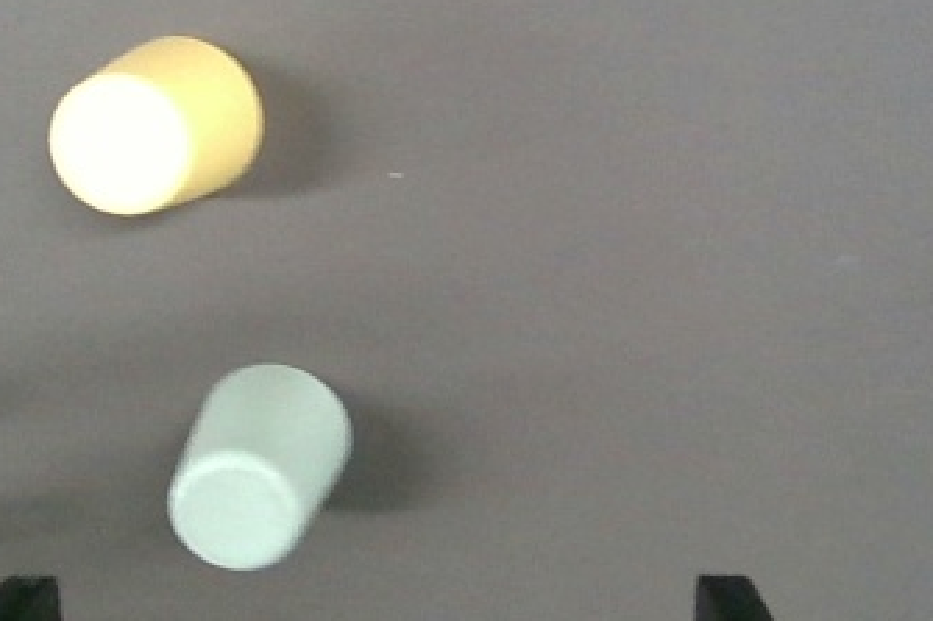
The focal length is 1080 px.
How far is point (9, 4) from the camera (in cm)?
49.8
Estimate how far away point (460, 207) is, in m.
0.511
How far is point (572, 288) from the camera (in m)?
0.518
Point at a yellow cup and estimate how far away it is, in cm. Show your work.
Pixel: (162, 126)
Edges: (120, 59), (190, 198)
Size in pixels = √((190 - 120)² + (198 - 59)²) = 156 px
Actual size ≈ 6.3 cm
Depth = focal length × actual size / size in pixels = 1080 × 6.3 / 156 = 43.6 cm
